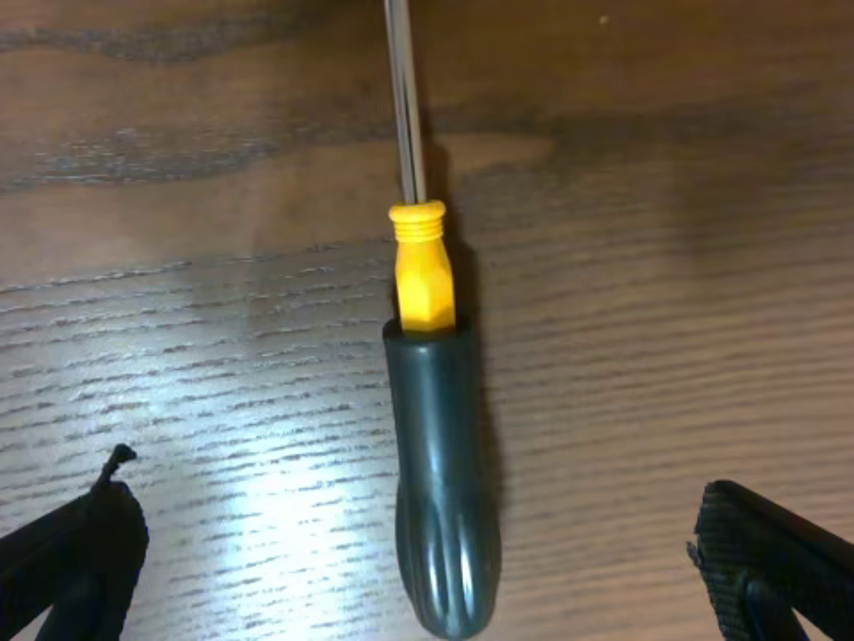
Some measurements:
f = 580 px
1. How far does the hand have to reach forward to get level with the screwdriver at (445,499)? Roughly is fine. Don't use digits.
Two centimetres.
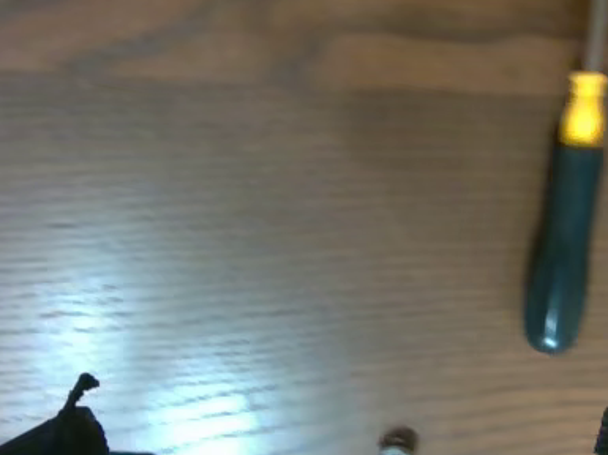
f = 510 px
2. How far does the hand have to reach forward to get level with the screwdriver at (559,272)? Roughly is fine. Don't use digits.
Nine centimetres.
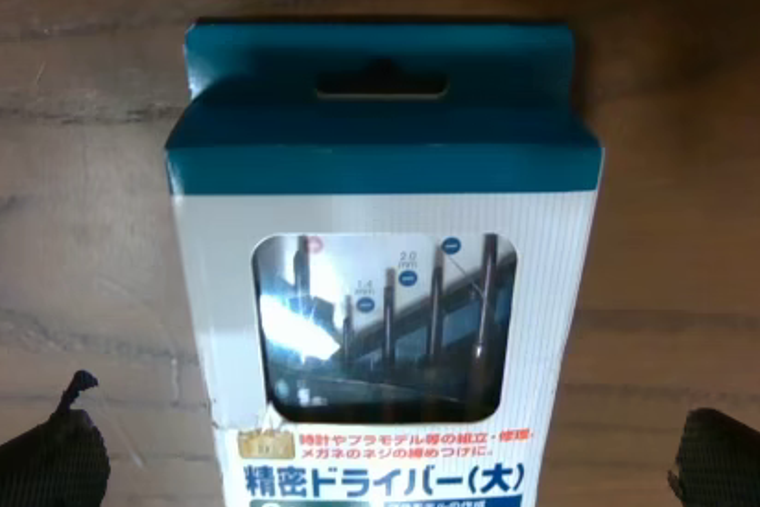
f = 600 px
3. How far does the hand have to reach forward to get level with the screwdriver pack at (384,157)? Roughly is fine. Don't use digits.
Three centimetres.
